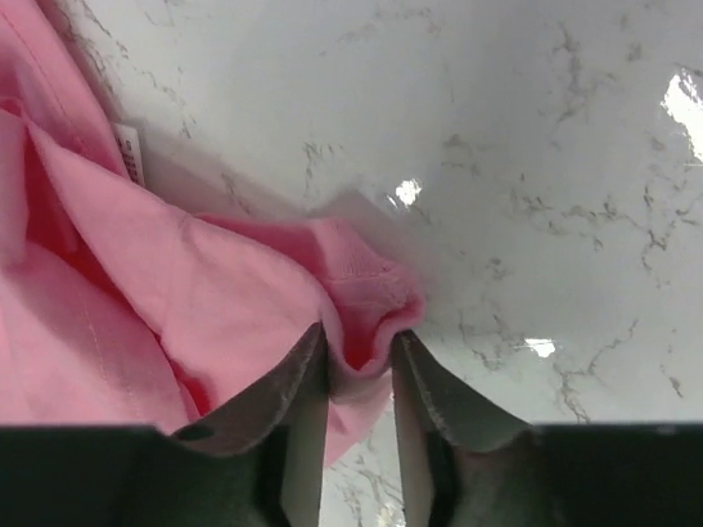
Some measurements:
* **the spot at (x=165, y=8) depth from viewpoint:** 135 mm.
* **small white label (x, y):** (x=129, y=152)
